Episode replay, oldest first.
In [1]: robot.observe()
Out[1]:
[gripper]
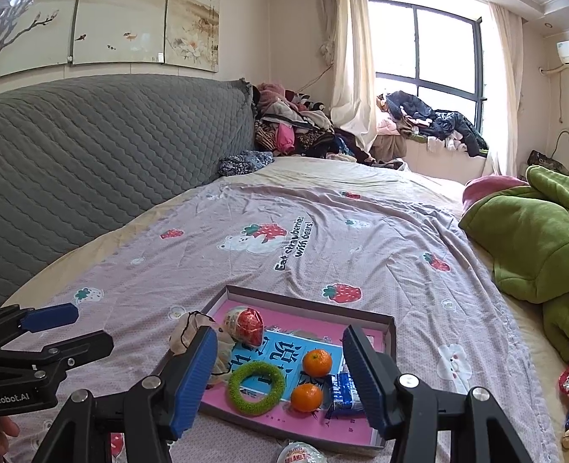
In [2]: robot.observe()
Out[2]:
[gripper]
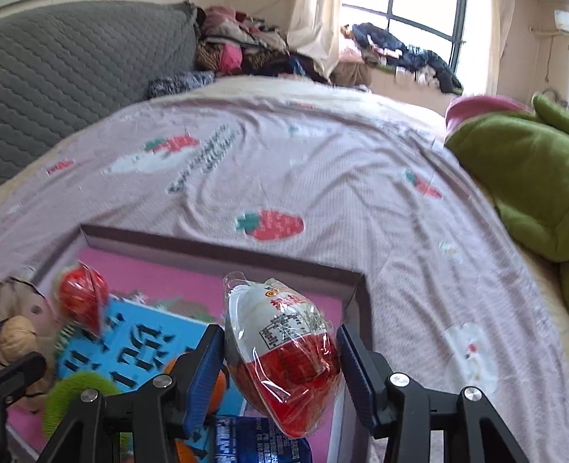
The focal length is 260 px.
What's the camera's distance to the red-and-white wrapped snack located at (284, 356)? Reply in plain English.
The depth is 3.5 inches.
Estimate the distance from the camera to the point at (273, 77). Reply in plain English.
58.4 inches.
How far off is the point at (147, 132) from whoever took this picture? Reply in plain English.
I'd say 19.4 inches.
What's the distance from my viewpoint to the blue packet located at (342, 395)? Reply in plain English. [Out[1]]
10.0 inches, roughly.
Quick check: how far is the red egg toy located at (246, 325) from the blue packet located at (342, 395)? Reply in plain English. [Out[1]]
Best guess: 6.4 inches.
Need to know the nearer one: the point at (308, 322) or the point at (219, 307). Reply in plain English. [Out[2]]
Should be the point at (308, 322).
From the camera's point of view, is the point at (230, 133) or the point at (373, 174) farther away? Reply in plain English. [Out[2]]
My answer is the point at (230, 133).
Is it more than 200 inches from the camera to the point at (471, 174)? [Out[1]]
no
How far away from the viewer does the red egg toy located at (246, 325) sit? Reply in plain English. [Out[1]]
The depth is 13.6 inches.
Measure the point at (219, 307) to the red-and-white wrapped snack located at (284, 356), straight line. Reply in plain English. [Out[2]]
Best guess: 4.6 inches.
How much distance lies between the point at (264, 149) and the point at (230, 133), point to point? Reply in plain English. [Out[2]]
roughly 4.0 inches
